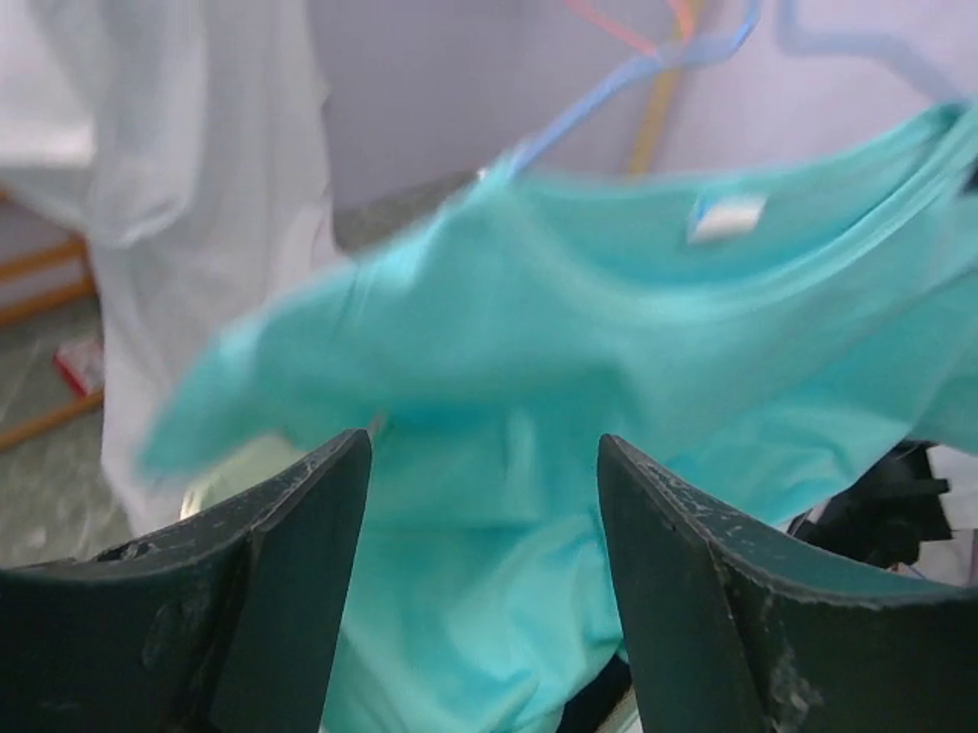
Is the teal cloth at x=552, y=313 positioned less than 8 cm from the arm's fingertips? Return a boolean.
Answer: false
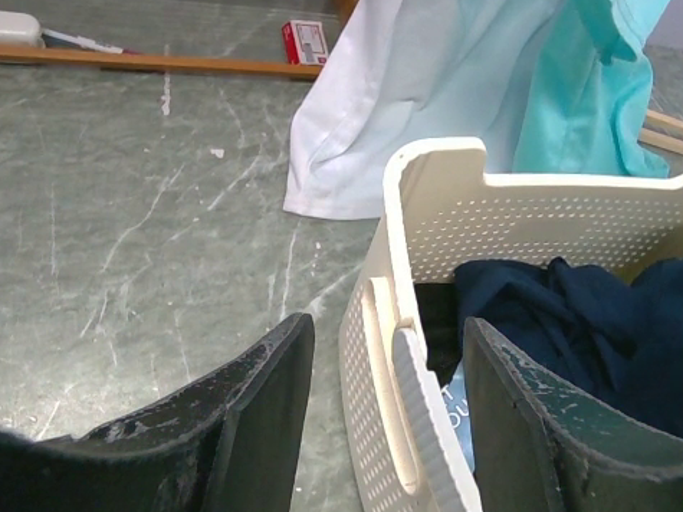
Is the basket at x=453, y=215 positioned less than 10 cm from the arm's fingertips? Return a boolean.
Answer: false
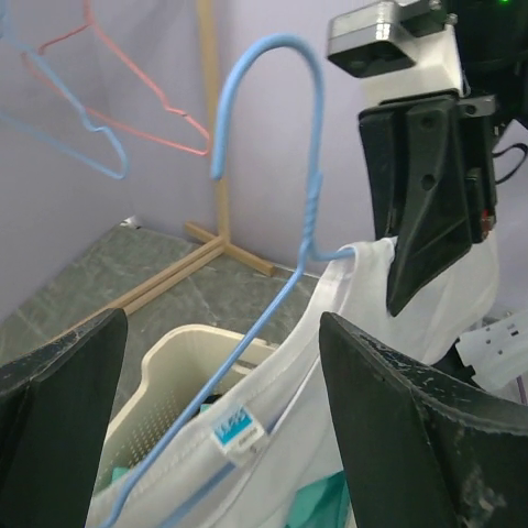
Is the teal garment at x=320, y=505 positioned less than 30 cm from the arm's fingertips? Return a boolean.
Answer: false
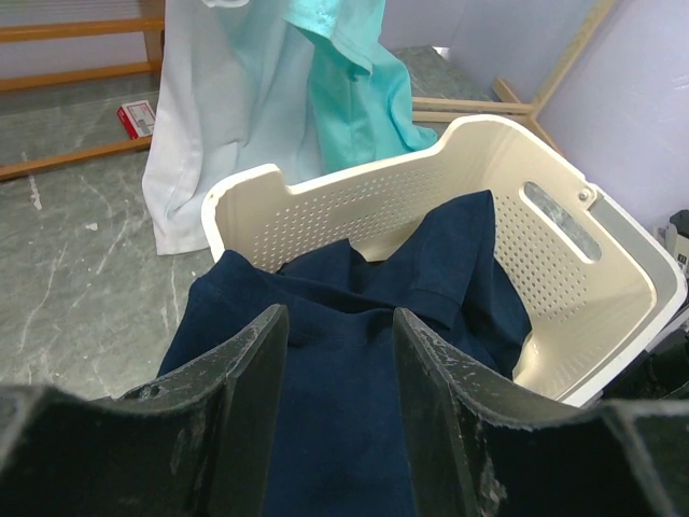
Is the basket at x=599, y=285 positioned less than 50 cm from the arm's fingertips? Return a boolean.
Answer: true
